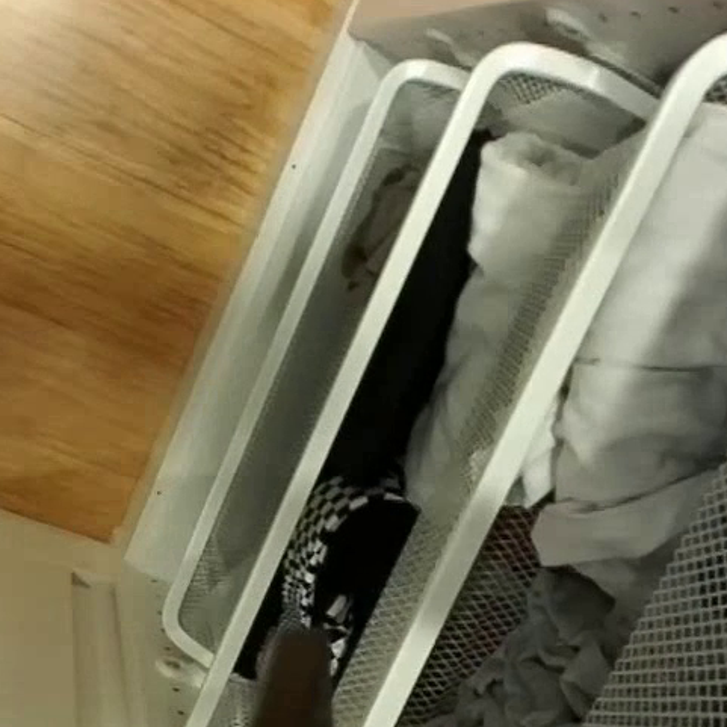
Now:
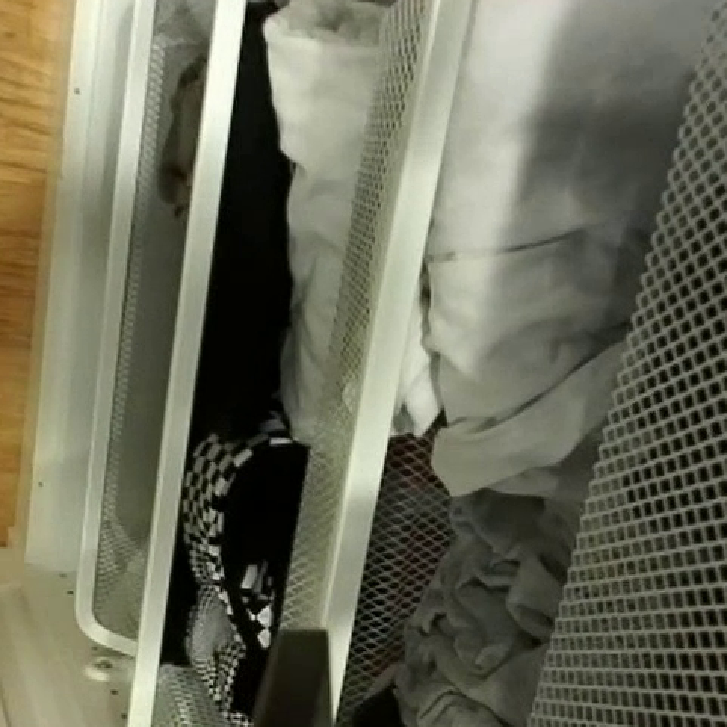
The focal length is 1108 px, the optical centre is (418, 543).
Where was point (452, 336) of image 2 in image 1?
[579, 427]
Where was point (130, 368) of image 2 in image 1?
[275, 407]
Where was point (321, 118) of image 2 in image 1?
[508, 233]
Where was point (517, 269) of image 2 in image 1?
[649, 385]
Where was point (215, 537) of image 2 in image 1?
[314, 566]
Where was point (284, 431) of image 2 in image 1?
[400, 491]
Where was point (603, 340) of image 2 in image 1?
[703, 465]
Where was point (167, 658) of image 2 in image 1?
[238, 667]
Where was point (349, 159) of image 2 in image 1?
[525, 271]
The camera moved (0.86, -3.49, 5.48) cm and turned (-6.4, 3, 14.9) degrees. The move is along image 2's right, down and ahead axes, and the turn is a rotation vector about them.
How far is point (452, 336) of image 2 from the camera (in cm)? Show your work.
Match in image 1: (579, 427)
Lens distortion: small
Without the rotation = (579, 427) rotated by (6.4, -3, -14.9) degrees = (472, 271)
Shift in y = 271 - 336 = -65 px
Pixels from centre = 271 - 543 = -272 px
Depth = (focal length * move down - pixels from centre * move ahead) / shift = (1108 * (-3.49) - (-272) * 5.48) / (-65) = (-3866.92 - (-1490.56)) / (-65) = -2376.36 / (-65) = 36.6 cm
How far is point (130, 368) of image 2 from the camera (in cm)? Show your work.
Match in image 1: (275, 407)
Lens distortion: small
Without the rotation = (275, 407) rotated by (6.4, -3, -14.9) degrees = (166, 329)
Shift in y = 329 - 368 = -39 px
Pixels from centre = 329 - 543 = -214 px
Depth = (focal length * move down - pixels from centre * move ahead) / shift = (1108 * (-3.49) - (-214) * 5.48) / (-39) = (-3866.92 - (-1172.72)) / (-39) = -2694.2 / (-39) = 69.1 cm
